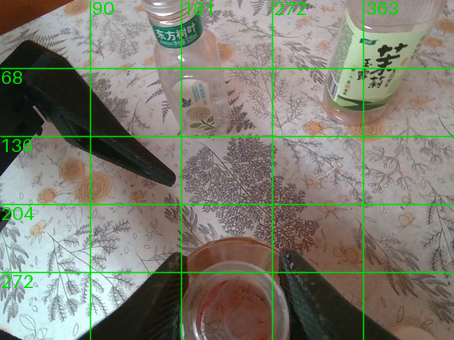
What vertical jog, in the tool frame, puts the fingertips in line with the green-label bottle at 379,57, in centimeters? 5.6 centimetres up.
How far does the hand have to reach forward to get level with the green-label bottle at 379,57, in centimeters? 16.4 centimetres.
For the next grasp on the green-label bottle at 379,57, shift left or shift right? Right.
